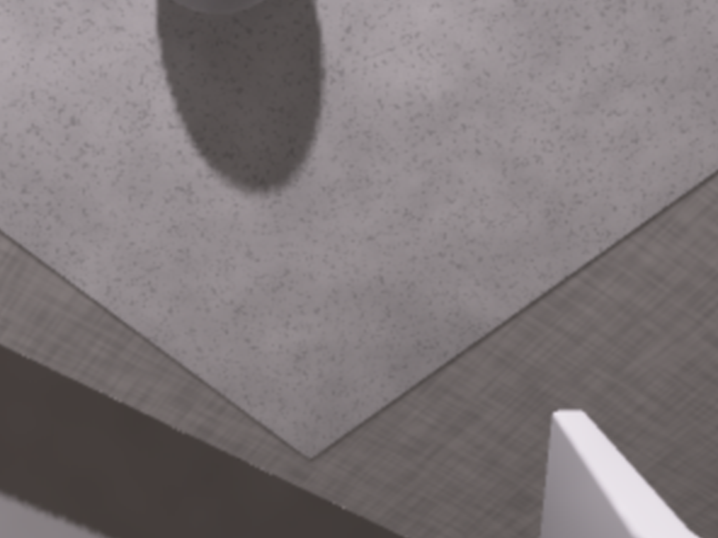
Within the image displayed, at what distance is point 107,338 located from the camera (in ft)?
1.672

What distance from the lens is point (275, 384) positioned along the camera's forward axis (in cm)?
53.9

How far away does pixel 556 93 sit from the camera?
1.515 feet

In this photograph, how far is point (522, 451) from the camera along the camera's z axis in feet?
1.953

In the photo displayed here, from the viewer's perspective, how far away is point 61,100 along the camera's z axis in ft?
1.407
